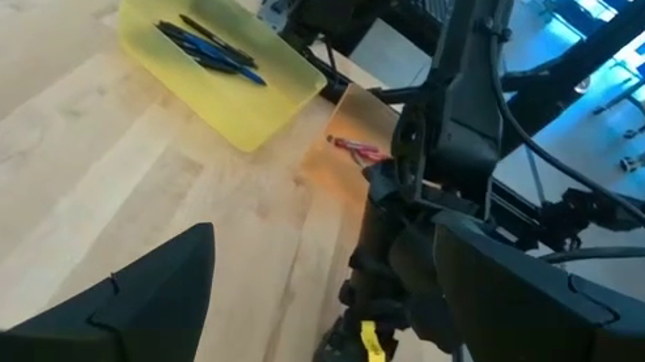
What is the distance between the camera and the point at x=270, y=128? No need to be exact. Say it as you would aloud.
Fifty-seven centimetres
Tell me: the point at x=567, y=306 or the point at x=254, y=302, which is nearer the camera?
The point at x=567, y=306
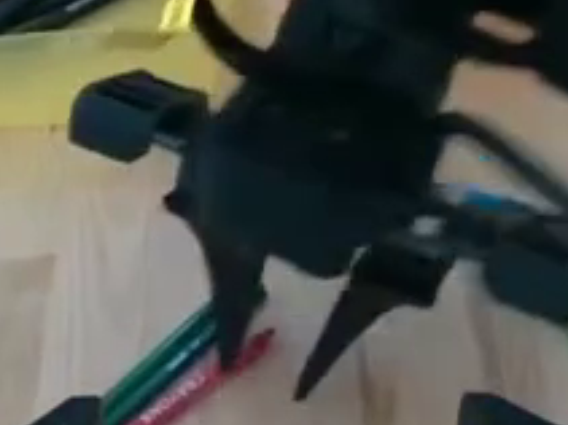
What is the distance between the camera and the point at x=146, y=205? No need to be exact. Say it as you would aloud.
Forty-three centimetres
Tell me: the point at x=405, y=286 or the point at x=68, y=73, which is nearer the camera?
The point at x=405, y=286
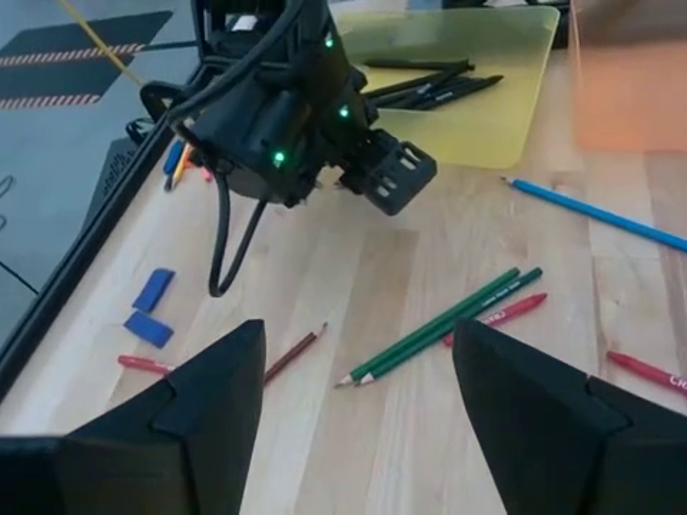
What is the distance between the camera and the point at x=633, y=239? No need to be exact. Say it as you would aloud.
Thirty-eight centimetres
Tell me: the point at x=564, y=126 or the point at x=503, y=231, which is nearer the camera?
The point at x=503, y=231
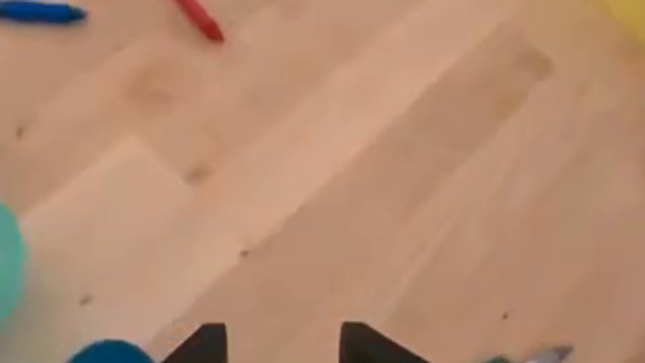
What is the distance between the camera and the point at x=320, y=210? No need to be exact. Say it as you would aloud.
Thirty-five centimetres
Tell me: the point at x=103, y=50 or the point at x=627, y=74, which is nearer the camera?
The point at x=103, y=50
